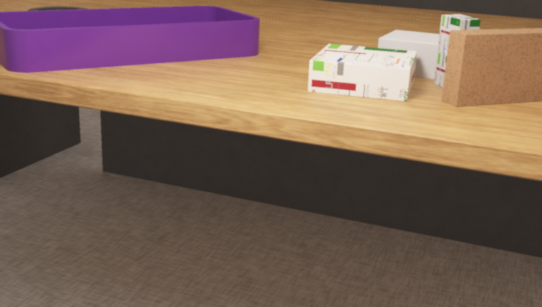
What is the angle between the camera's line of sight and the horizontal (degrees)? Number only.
19
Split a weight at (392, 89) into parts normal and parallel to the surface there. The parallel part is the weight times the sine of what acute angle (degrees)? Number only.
90
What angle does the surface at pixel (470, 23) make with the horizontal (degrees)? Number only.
90
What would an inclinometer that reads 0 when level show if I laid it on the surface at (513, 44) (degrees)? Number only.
90
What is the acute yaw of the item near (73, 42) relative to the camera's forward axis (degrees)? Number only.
59
